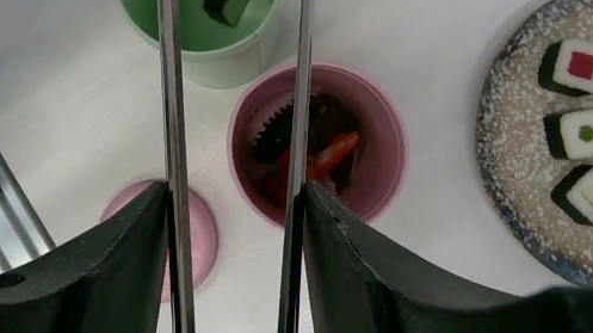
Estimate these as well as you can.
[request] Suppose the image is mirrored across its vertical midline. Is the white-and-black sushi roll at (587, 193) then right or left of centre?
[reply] Left
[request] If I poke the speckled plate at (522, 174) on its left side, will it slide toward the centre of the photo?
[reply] No
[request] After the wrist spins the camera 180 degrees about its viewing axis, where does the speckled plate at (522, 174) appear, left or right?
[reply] Left
